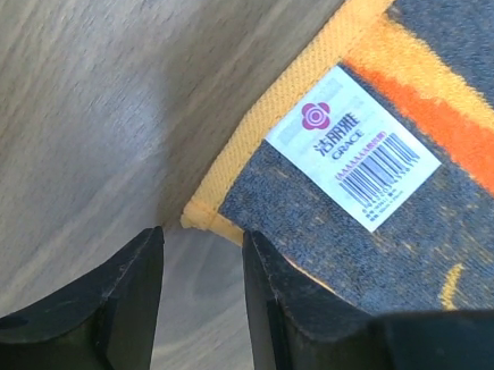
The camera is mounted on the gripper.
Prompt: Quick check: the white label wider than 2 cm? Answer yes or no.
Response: Yes

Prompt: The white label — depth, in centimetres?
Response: The depth is 13.9 cm.

